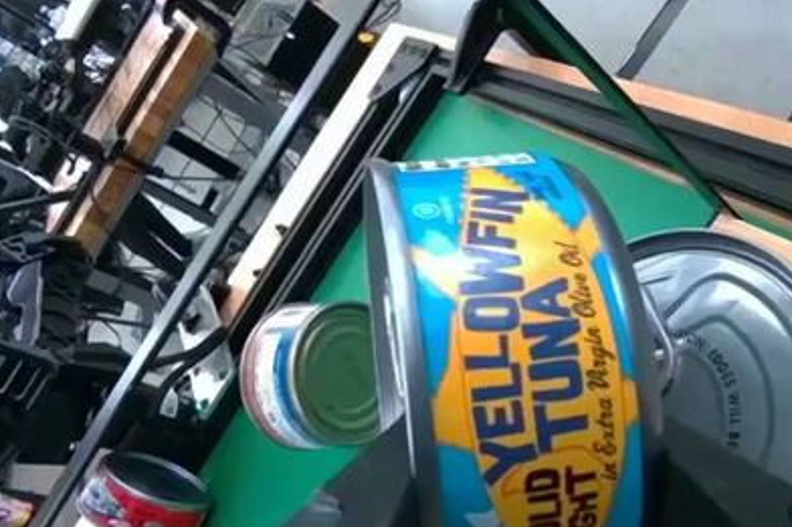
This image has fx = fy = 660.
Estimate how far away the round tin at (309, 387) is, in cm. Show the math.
Actual size ≈ 7.3 cm
Edge pixels: (305, 305), (312, 448)
Apparent size = √((312 − 305)² + (448 − 305)²) = 143 px
Depth = focal length × actual size / apparent size = 660 × 7.3 / 143 = 33.7 cm
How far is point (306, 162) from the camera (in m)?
0.618
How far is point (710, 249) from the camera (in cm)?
14.4
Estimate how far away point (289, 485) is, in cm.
43.1
